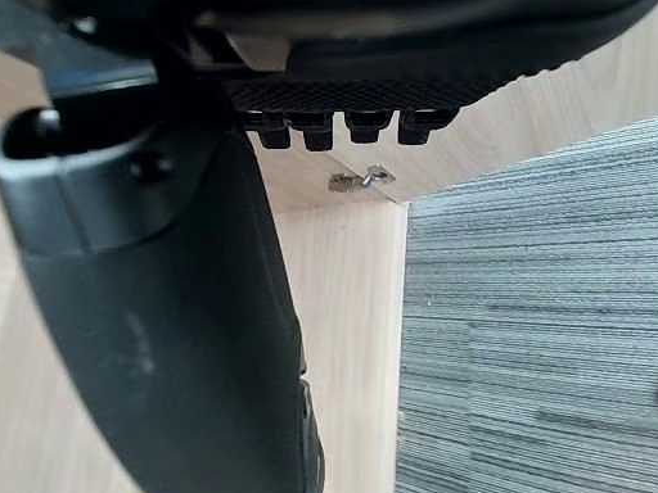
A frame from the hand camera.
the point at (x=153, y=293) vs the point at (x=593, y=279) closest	the point at (x=153, y=293)
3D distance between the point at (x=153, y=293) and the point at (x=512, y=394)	62.5 centimeters
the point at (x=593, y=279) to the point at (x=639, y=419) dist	17.9 centimeters
